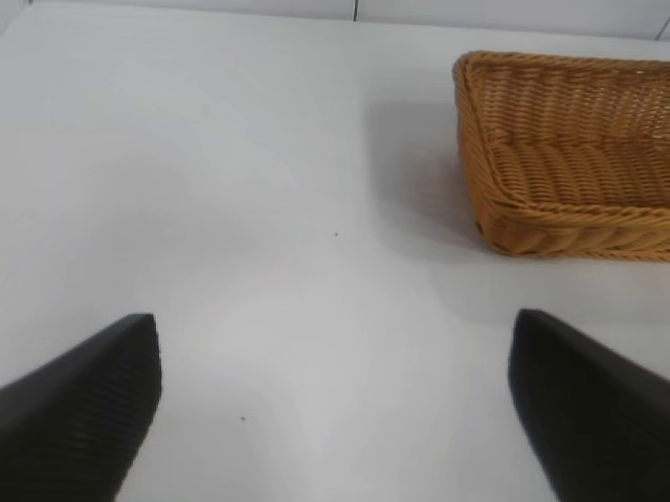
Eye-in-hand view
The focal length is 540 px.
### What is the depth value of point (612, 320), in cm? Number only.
42.8

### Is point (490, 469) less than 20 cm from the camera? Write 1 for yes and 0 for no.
0

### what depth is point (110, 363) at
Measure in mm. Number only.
99

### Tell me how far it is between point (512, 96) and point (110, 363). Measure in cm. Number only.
48.6

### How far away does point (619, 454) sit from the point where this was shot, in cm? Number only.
8.3

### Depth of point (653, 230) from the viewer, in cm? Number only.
39.7

